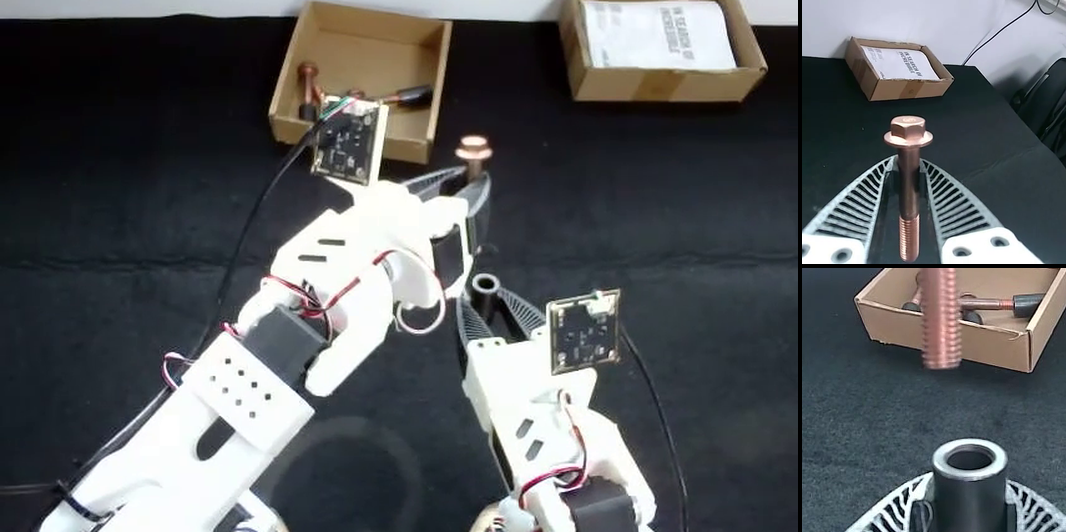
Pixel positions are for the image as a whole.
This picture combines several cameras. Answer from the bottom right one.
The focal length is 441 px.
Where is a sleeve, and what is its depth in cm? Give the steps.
Pixel: (969, 520)
Edge pixels: (934, 512), (1006, 512)
Size in the image = 1006 - 934 = 72 px
Physical size: about 2.0 cm
Depth = focal length * physical size / size in the image = 441 * 2.0 / 72 = 12.2 cm
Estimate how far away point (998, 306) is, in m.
0.398
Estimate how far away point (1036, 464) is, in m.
0.288
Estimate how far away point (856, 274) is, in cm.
47.7
